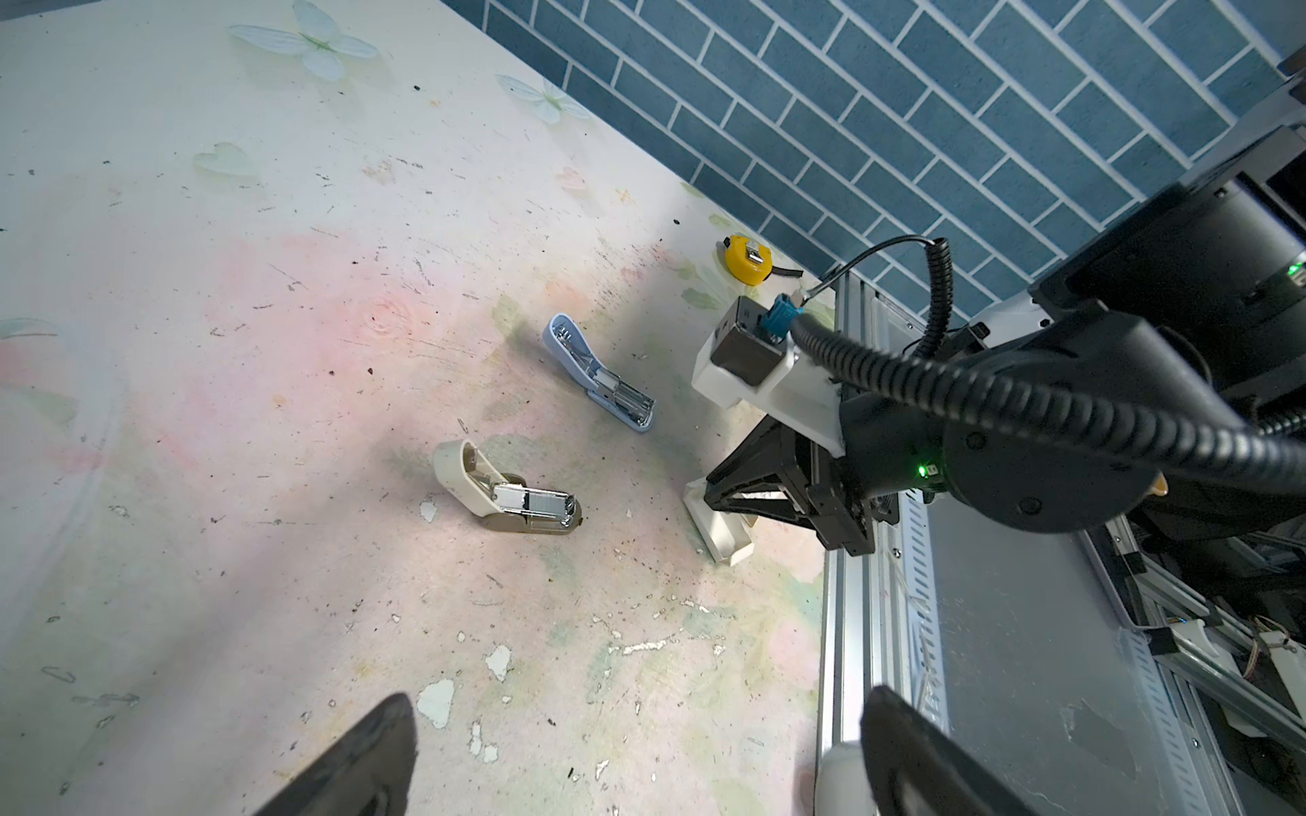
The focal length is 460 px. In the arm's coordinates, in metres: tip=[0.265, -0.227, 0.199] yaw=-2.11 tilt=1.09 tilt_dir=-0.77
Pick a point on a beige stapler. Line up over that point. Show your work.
Beige stapler: at (509, 497)
Going straight down, the gripper lands at: (482, 744)
Gap right in the picture ≈ -0.007 m, after correcting for the viewing angle (in raw pixels, the point is right of the landing spot)
Gap up in the picture ≈ 0.123 m
Picture right, in the arm's axes = (cos(yaw), sin(yaw)) = (cos(-2.11), sin(-2.11)) = (-0.513, -0.858)
Picture up, in the arm's axes = (-sin(yaw), cos(yaw)) = (0.858, -0.513)
Move = gap right × picture right + gap up × picture up = -0.007 × (-0.513, -0.858) + 0.123 × (0.858, -0.513) = (0.109, -0.057) m
Target = tip + move = (0.265, -0.227) + (0.109, -0.057) = (0.374, -0.284) m
Length of the move = √(0.109² + (-0.057)²) = 0.123 m
Lined up already (within 0.02 m)? 0.123 ≥ 0.02, so no
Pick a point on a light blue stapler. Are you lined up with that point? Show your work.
Light blue stapler: at (601, 381)
Going straight down, the gripper lands at: (482, 744)
Gap right in the picture ≈ 0.051 m
Gap up in the picture ≈ 0.232 m
Picture right, in the arm's axes = (cos(yaw), sin(yaw)) = (cos(-2.11), sin(-2.11)) = (-0.513, -0.858)
Picture up, in the arm's axes = (-sin(yaw), cos(yaw)) = (0.858, -0.513)
Move = gap right × picture right + gap up × picture up = 0.051 × (-0.513, -0.858) + 0.232 × (0.858, -0.513) = (0.173, -0.163) m
Target = tip + move = (0.265, -0.227) + (0.173, -0.163) = (0.438, -0.390) m
Length of the move = √(0.173² + (-0.163)²) = 0.238 m
Lined up (within 0.02 m)? 0.238 ≥ 0.02, so no
